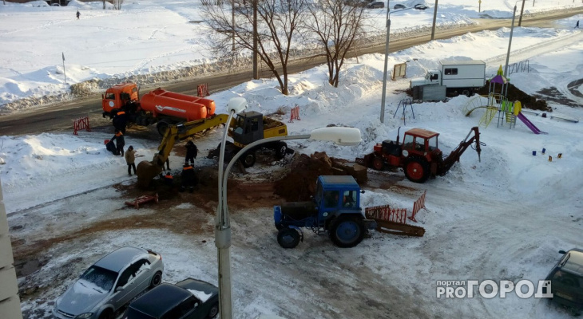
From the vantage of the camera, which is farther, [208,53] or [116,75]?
[208,53]

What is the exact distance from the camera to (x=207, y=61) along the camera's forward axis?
4462cm

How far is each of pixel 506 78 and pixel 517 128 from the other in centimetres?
732

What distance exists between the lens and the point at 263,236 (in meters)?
16.0

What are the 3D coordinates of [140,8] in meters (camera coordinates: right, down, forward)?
(-24.15, -24.28, 77.69)

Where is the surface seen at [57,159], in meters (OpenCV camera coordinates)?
(-10.32, -0.02, 21.33)

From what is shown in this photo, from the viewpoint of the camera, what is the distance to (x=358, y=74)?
37.0m

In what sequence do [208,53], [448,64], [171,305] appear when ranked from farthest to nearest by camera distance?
[208,53], [448,64], [171,305]

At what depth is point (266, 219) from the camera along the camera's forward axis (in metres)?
17.1

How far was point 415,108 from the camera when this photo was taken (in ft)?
91.7

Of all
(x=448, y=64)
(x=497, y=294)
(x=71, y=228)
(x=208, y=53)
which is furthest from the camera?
(x=208, y=53)

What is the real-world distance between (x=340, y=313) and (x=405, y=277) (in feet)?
8.33

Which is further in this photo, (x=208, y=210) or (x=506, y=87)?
(x=506, y=87)

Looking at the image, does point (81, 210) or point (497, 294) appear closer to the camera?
point (497, 294)

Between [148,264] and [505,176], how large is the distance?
14861 millimetres

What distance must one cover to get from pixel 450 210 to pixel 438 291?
5.33 metres

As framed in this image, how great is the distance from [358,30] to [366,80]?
3.96 metres

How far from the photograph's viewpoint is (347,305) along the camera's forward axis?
12.5 metres

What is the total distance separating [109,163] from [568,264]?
1809 centimetres

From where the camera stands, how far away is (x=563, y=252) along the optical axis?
1439 centimetres

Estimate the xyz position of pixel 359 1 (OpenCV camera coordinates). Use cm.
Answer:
(469, -1089, 3328)

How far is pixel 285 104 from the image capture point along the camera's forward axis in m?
30.2

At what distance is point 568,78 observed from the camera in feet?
130
